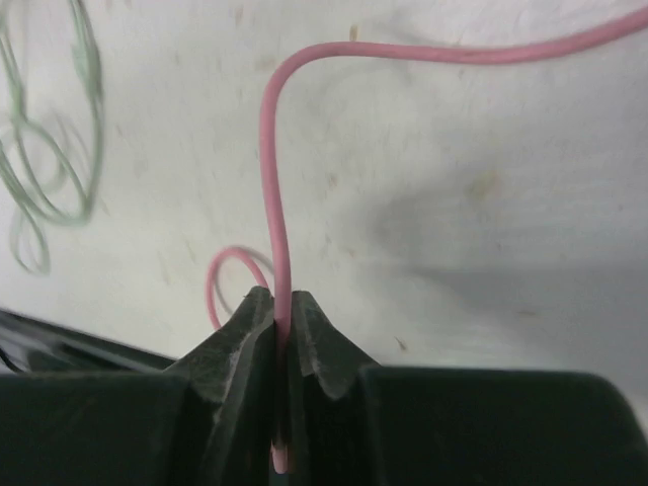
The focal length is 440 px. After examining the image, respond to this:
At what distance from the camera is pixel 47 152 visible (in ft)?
1.033

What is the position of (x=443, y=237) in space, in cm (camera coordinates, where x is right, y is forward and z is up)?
(4.1, 15.4, 0.2)

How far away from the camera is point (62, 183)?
0.315 m

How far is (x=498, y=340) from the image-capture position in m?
0.154

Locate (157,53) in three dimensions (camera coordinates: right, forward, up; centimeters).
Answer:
(-8.2, 21.0, 9.4)

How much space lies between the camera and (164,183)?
0.238 metres

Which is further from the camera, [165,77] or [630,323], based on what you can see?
[165,77]

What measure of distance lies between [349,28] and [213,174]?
9.7 cm

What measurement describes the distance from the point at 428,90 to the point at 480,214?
4.3 centimetres

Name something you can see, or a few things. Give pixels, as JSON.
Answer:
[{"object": "pink cable", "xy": [273, 193]}]

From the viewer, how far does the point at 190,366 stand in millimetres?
79

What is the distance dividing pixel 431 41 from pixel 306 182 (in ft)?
0.232

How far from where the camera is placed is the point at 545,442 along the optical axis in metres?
0.032

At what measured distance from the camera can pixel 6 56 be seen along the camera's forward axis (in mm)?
306

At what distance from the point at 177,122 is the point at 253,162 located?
0.177ft

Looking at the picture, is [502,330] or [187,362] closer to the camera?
[187,362]

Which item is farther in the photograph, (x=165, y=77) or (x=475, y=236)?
(x=165, y=77)

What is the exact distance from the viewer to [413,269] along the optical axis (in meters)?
0.165
